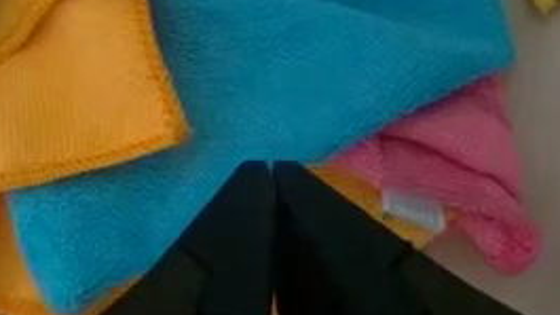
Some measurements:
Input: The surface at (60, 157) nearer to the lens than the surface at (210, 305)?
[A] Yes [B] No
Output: [B]
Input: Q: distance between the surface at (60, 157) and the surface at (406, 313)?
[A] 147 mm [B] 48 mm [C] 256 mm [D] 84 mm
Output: [A]
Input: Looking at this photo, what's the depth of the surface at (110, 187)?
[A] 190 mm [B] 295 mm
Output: [A]
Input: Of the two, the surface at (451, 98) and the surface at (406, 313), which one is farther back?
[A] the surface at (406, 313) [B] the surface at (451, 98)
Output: [B]
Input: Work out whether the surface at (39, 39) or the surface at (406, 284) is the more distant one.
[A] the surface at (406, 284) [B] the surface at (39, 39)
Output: [B]
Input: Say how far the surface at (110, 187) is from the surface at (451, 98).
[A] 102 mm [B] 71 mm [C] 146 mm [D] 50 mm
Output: [A]
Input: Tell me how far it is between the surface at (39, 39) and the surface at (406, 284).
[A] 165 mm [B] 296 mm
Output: [A]
